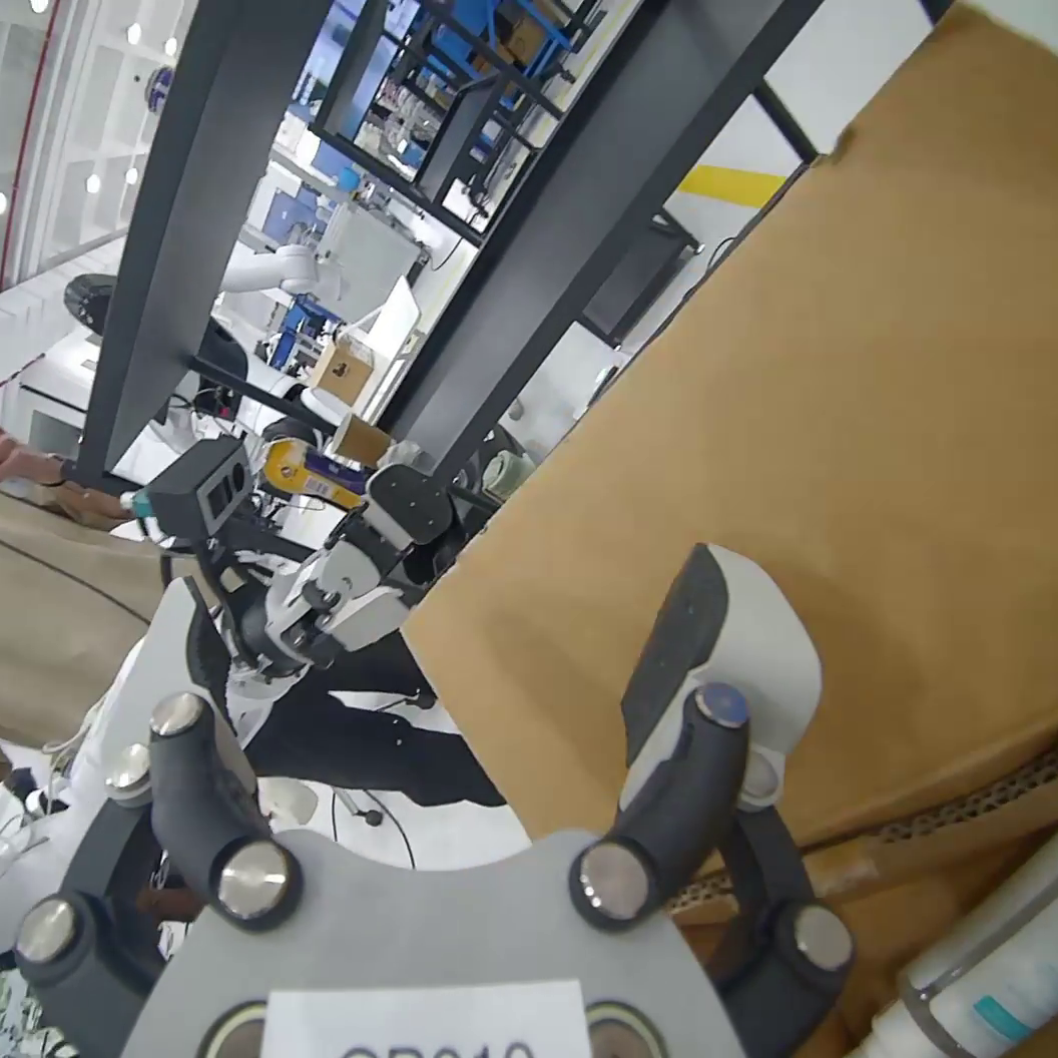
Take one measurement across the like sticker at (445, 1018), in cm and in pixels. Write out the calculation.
Physical size ≈ 3.1 cm
Edges: (267, 1018), (585, 1018)
Apparent size = 585 - 267 = 318 px
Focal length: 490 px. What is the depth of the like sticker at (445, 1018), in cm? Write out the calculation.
Depth = focal length * physical size / apparent size = 490 * 3.1 / 318 = 4.8 cm
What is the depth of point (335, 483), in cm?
55.0
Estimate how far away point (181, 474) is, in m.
0.264
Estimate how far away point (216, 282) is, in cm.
60.1
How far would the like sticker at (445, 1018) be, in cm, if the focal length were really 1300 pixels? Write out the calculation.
Depth = focal length * physical size / apparent size = 1300 * 3.1 / 318 = 12.7 cm
